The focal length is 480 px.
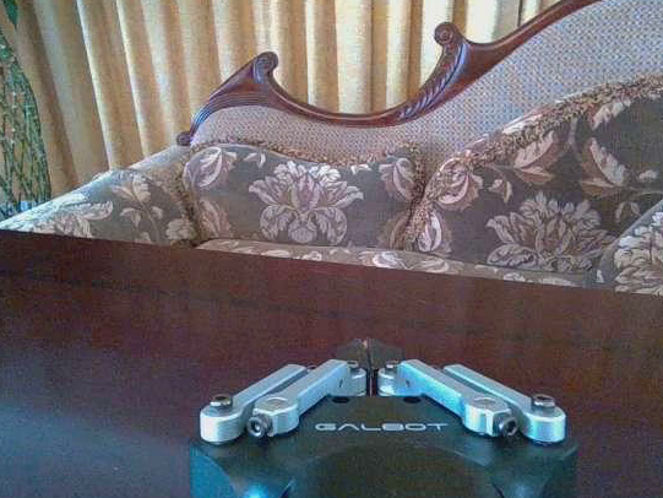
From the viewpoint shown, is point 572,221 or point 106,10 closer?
point 572,221

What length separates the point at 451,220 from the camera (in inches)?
48.33

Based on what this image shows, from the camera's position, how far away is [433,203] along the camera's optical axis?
125.4 cm

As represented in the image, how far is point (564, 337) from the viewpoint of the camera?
29.1 cm

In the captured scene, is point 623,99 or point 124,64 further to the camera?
point 124,64

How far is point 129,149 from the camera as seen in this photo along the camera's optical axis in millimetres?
2378

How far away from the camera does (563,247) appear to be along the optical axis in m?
1.162

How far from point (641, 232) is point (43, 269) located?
3.086ft

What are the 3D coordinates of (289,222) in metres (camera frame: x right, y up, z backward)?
(-0.117, 0.075, -1.368)

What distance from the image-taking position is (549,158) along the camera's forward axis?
1.149 m

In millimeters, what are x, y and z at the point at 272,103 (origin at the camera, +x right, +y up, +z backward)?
(-190, 472, -1557)

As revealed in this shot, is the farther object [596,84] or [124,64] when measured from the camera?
[124,64]

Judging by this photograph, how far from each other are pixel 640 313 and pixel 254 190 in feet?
3.801

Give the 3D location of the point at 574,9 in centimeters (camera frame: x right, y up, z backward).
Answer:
(65.4, 64.7, -126.4)

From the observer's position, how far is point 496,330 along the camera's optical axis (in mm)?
301

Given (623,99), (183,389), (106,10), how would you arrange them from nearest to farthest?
(183,389)
(623,99)
(106,10)

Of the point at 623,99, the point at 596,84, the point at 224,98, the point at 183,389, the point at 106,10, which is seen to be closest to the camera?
the point at 183,389

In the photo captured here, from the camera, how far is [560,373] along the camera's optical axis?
26.0 cm

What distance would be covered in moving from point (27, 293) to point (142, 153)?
85.94 inches

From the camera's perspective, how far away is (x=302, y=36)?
1.982 meters

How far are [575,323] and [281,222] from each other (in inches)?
43.87

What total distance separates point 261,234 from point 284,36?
1.028 metres

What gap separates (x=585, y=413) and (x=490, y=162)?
105.2 cm
